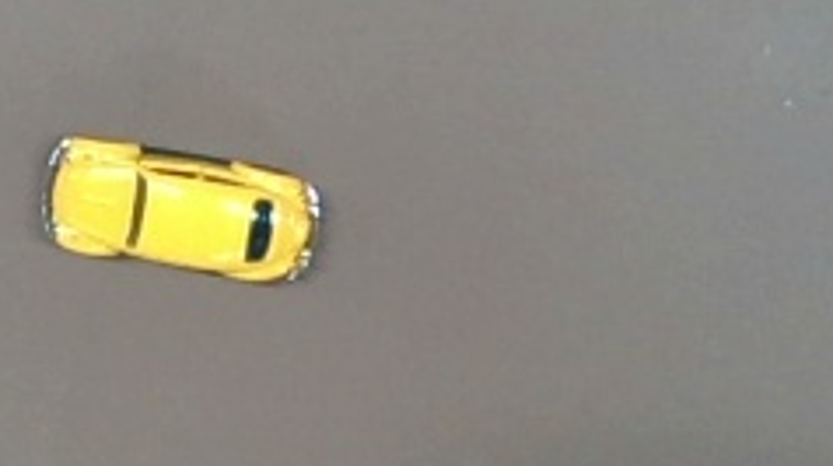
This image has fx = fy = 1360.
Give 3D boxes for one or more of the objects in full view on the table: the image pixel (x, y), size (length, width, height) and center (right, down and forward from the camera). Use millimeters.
1. yellow toy car: [106, 197]; [110, 45, 35]; [-94, -10, 547] mm

